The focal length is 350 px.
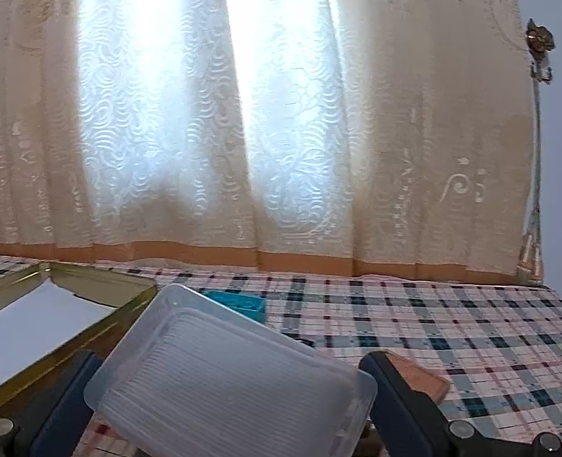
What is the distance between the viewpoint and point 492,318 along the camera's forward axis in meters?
0.397

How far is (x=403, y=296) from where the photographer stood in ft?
1.528

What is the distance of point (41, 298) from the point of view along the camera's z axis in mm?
360

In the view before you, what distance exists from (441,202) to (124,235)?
50.7 centimetres

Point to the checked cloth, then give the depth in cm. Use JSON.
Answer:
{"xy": [511, 350], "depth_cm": 31.8}

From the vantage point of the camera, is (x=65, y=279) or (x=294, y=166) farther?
(x=294, y=166)

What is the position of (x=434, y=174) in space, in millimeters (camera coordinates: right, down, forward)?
(229, -82, 481)

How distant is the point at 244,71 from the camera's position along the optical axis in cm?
46.6

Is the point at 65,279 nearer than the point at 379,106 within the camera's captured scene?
Yes

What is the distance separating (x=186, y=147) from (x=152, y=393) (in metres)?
0.457

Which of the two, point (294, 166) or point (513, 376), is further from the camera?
point (294, 166)

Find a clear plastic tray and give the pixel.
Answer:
(231, 407)

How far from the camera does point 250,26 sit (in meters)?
0.444

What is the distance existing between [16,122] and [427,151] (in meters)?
0.688

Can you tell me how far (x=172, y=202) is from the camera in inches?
21.14

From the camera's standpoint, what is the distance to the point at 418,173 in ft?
1.592

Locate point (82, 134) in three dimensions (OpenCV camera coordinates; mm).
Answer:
(-303, -155, 473)

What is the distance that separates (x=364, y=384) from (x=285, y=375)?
2.4 centimetres

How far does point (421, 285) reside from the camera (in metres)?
0.498
